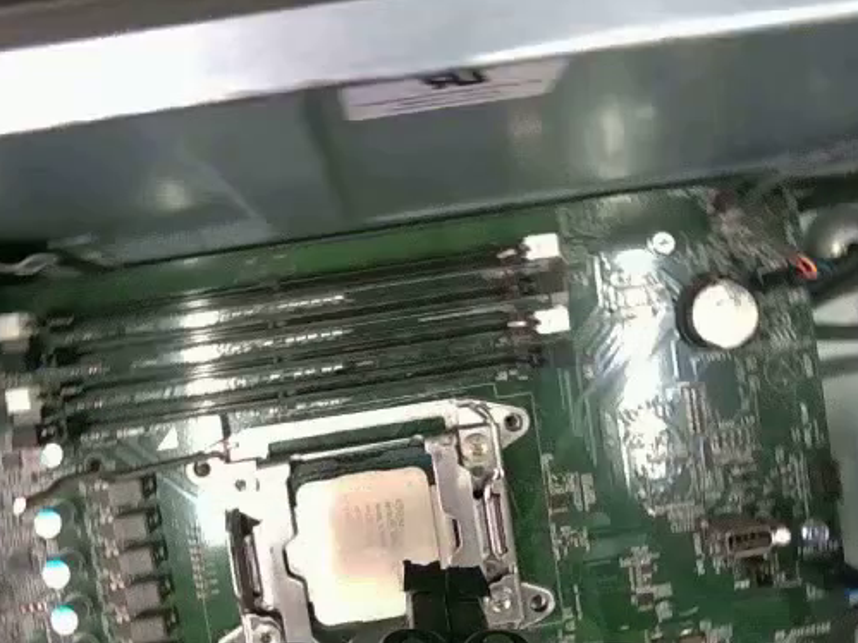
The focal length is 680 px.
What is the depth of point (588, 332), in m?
0.208
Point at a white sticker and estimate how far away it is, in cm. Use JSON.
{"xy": [459, 86], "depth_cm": 9.5}
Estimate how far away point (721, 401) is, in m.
0.210
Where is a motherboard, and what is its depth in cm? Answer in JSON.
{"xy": [138, 477], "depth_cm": 20.3}
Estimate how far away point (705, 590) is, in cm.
21.1
